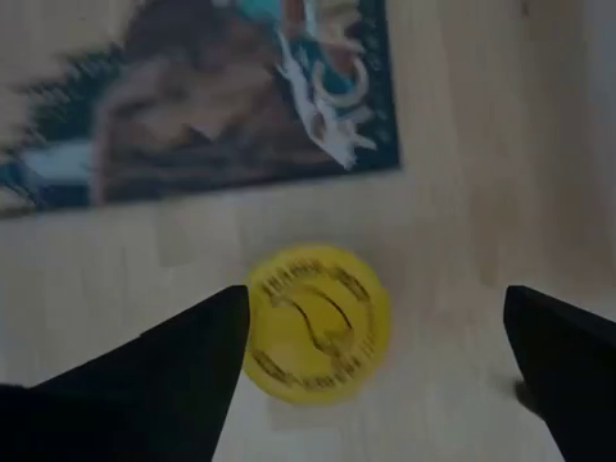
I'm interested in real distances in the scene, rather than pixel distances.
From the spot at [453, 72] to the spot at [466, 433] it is 20.6 centimetres.
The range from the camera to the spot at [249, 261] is 22.7 centimetres.
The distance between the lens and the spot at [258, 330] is 12.3 centimetres.
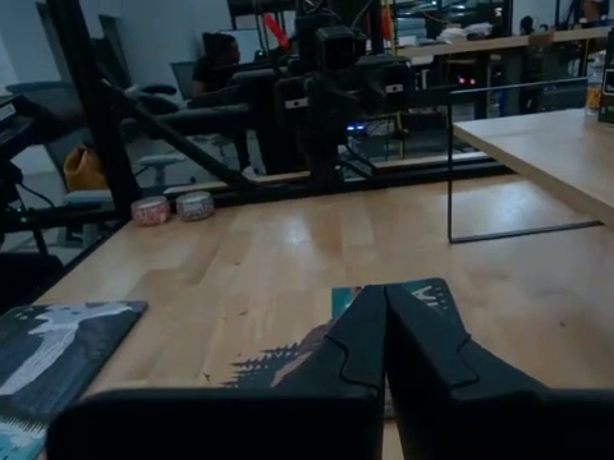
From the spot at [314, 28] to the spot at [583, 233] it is 45.1 centimetres.
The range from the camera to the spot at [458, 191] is 66.7 centimetres.
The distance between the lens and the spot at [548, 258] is 43.8 centimetres.
